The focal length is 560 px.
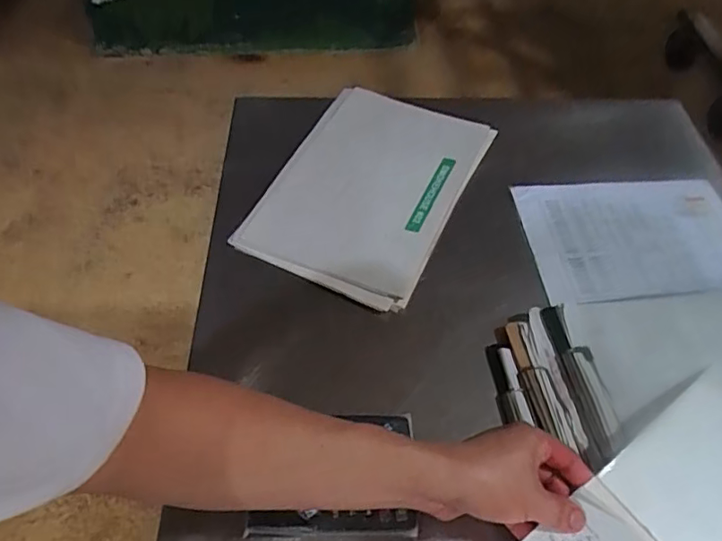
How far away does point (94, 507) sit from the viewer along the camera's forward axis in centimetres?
136.7

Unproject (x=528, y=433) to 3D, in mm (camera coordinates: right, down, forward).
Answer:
(135, 131, 445)

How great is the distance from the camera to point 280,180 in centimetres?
76.5

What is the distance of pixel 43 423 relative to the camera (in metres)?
0.27

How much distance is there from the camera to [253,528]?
46.1 centimetres

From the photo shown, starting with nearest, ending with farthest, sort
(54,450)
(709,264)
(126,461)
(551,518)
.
(54,450) → (126,461) → (551,518) → (709,264)

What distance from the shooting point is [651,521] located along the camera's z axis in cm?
45.0

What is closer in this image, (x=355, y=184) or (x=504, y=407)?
(x=504, y=407)

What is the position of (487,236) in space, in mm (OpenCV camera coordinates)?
(160, -42, 699)

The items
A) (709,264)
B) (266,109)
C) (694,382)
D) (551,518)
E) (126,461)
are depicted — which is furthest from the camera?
(266,109)

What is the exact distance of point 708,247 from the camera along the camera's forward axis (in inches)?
27.58

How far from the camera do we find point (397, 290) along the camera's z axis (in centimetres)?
63.2

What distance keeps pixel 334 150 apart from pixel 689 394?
0.53 m

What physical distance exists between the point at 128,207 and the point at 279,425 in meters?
1.89

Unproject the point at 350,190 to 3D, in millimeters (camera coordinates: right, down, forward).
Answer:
(-14, -109, 756)

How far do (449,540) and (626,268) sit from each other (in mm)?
398

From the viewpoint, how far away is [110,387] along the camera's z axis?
12.14 inches

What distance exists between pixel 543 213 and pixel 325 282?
31.5 cm

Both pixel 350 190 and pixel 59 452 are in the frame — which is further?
pixel 350 190

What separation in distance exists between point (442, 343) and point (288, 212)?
0.887 ft

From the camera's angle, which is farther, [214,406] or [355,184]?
[355,184]

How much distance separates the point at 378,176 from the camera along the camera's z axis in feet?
2.51
